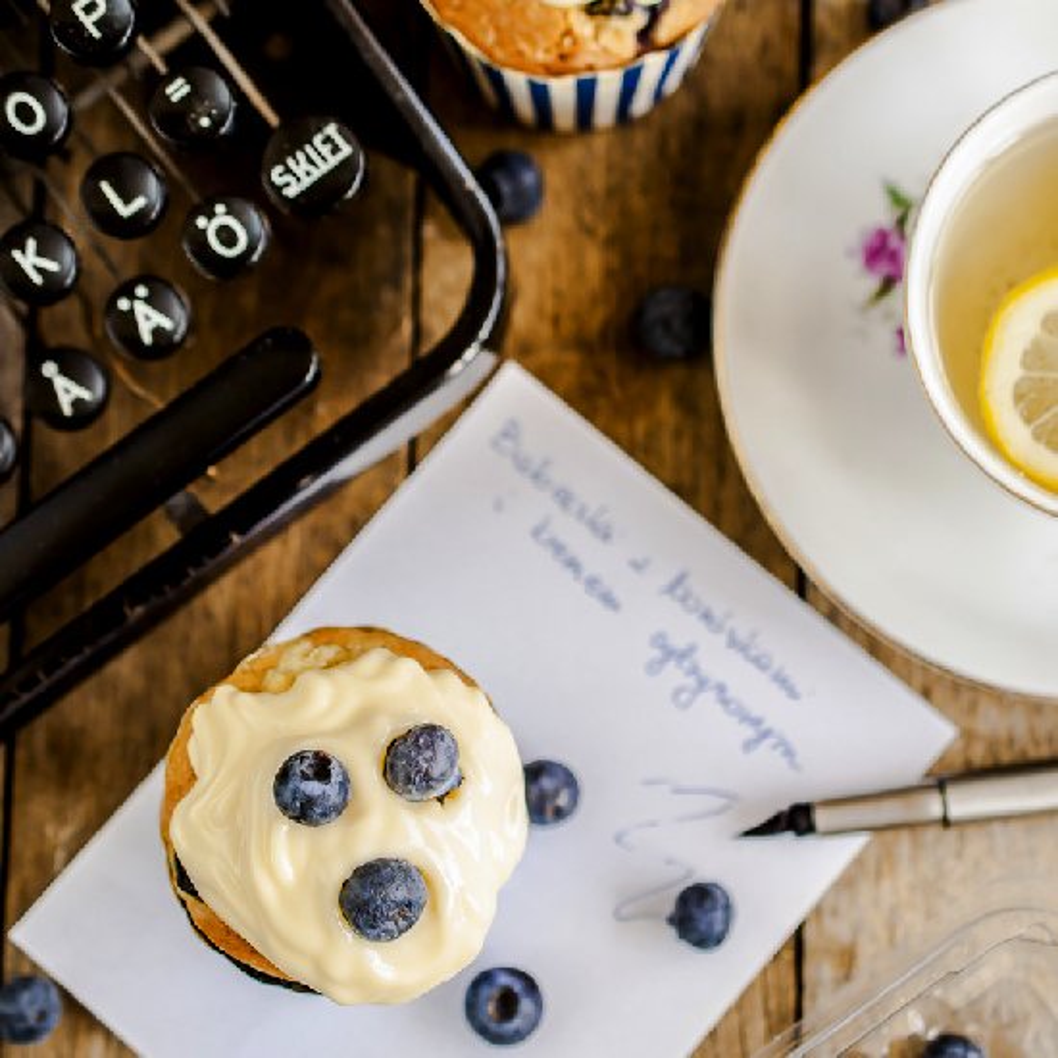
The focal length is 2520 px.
how wide would u say the blueberry muffin at [343, 814] is
Give it in mm. Answer in a sentence. Answer: From the image, the width of the blueberry muffin at [343, 814] is estimated at 65mm.
Judging by the image, how wide do you think the loose blueberry at [383, 899] is (mm)? Answer in a sentence. Answer: The loose blueberry at [383, 899] has a width of 15mm.
Give me the width of the equals sign key at [193, 106], please. Give it in mm. Answer in a sentence. Answer: In reality, the equals sign key at [193, 106] is 14mm wide.
What gripper opening do I need for the black typewriter key at [312, 164] (mm)? Answer in a sentence. Answer: In reality, the black typewriter key at [312, 164] is 18mm wide.
